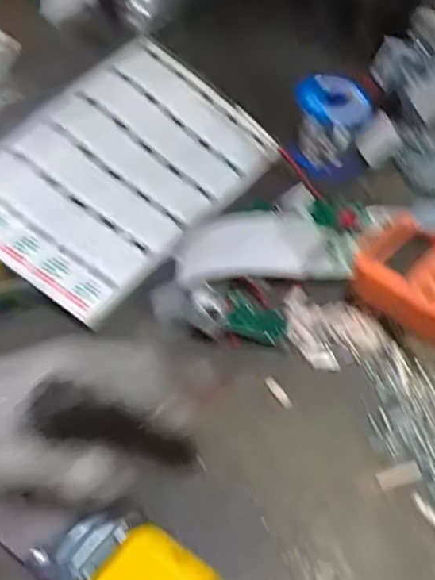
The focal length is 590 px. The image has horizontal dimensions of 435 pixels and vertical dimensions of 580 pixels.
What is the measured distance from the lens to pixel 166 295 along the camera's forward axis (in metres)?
0.45

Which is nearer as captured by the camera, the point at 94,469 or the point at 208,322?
the point at 94,469

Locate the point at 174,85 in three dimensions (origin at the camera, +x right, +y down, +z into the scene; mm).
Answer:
(-38, -190, 582)

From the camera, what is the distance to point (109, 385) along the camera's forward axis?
0.33 meters

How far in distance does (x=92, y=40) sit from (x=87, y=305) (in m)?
0.47

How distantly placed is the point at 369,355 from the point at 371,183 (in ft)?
0.62

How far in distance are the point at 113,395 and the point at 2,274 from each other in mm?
195

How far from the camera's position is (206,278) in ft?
1.47

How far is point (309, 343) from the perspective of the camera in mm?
440

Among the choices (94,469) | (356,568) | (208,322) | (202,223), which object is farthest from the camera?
(202,223)

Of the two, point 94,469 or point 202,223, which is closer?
point 94,469

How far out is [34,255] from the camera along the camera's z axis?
1.570 feet

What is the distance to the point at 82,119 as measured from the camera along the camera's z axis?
1.780 ft

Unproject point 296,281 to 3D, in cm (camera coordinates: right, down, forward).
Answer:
(6.3, -0.5, 45.8)

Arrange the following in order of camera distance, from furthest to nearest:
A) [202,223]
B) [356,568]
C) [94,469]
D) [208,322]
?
[202,223] → [208,322] → [356,568] → [94,469]

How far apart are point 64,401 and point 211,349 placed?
0.14 meters

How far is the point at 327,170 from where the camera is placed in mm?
554

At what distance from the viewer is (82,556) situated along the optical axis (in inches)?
13.40

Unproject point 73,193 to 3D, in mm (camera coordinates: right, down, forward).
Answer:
(-118, -79, 522)

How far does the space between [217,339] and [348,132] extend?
0.23 metres

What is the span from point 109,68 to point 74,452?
15.06 inches

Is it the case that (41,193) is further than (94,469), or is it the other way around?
(41,193)

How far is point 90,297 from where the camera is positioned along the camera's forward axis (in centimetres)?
46.4
